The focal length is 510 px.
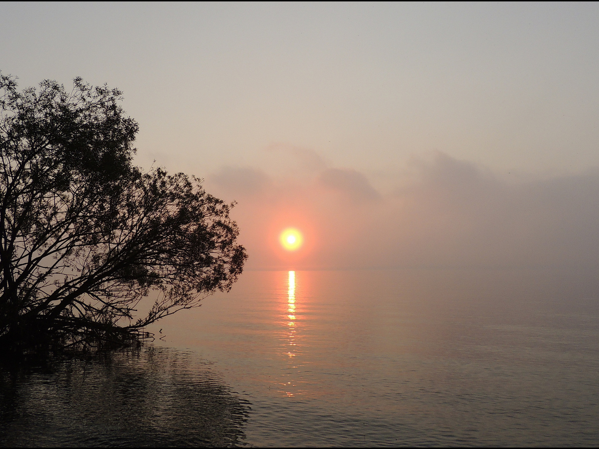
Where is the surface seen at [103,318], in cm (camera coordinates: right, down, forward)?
(-1324, 633, 3383)

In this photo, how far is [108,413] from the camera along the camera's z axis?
20.7 meters

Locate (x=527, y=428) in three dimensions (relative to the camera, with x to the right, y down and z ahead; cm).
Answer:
(971, 872, 2237)

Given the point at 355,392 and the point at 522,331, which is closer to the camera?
the point at 355,392

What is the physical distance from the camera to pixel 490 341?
162 ft

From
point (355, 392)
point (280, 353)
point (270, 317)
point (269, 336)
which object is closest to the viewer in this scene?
point (355, 392)

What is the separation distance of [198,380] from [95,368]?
21.2 feet

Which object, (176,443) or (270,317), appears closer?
(176,443)

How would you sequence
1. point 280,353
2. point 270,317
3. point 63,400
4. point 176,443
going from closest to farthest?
1. point 176,443
2. point 63,400
3. point 280,353
4. point 270,317

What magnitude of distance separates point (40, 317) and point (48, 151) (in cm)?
1062

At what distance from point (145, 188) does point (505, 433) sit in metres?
24.9

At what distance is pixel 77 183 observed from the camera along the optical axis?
100ft

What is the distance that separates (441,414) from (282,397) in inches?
299

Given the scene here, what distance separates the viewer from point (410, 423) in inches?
874

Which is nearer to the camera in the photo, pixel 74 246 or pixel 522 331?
pixel 74 246

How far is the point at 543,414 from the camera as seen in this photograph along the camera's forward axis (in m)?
24.6

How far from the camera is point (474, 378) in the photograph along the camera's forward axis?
32.4 meters

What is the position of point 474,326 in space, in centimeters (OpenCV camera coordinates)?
(2062, 1218, 6183)

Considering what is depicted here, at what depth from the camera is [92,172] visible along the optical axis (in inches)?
1210

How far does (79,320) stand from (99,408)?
13.1 m

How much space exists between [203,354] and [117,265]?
9.66m

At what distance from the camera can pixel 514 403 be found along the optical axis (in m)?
26.4

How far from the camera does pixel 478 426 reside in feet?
72.9
